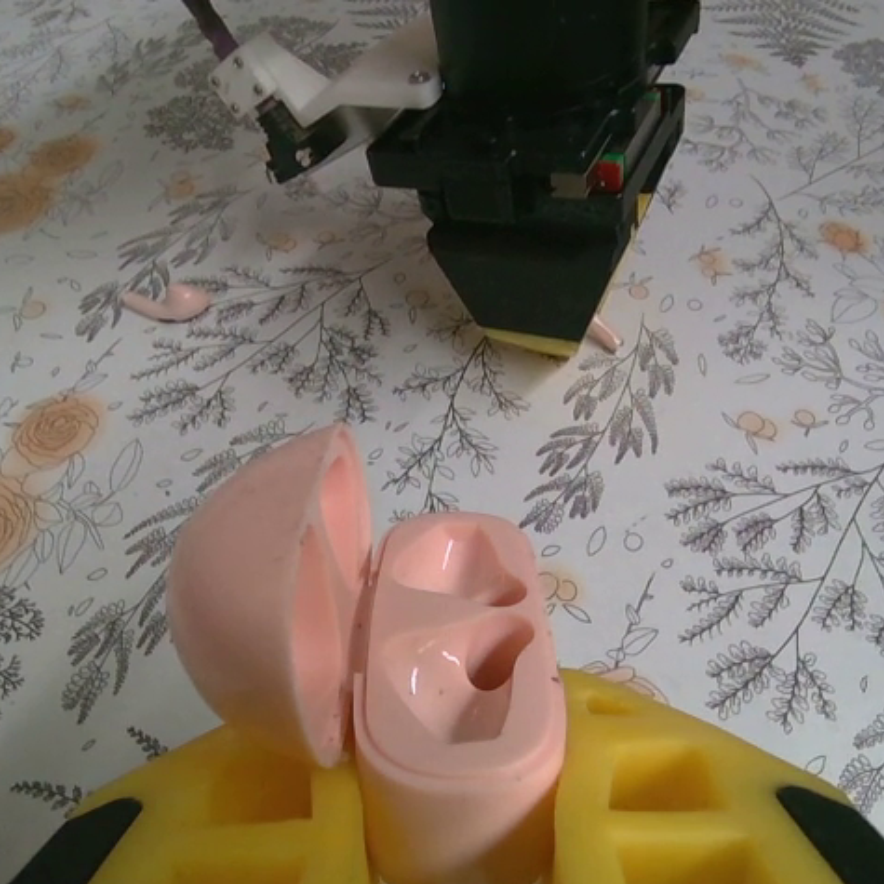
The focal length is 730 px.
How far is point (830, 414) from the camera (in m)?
0.257
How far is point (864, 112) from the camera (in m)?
0.389
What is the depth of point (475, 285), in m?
0.230
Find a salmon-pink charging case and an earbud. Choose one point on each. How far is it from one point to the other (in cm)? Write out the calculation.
Salmon-pink charging case: pixel (410, 656), depth ≈ 7.6 cm
Earbud: pixel (183, 302), depth ≈ 27.1 cm
Difference across the image ≈ 12.1 cm
Depth difference = 27.1 - 7.6 = 19.5 cm
Distance = √(difference across the image² + depth difference²) = √(12.1² + 19.5²) = 22.9 cm
